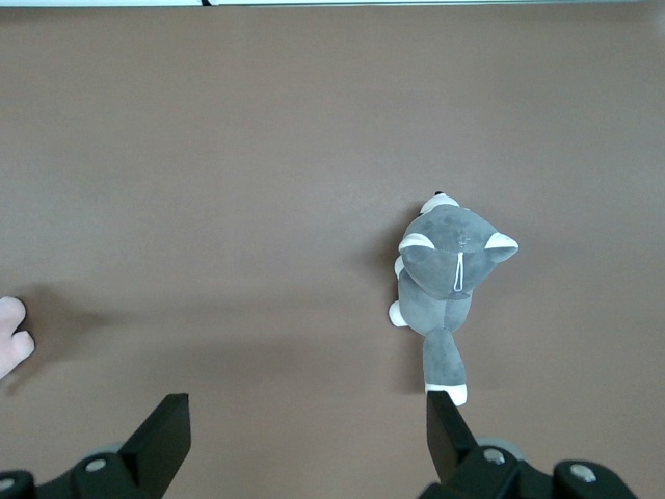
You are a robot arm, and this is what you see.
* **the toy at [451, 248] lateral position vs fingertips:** 0.149 meters right.
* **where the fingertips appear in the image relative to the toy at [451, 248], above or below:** Below.
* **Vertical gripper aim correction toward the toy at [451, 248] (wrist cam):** Up.
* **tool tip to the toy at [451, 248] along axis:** 0.306 meters.
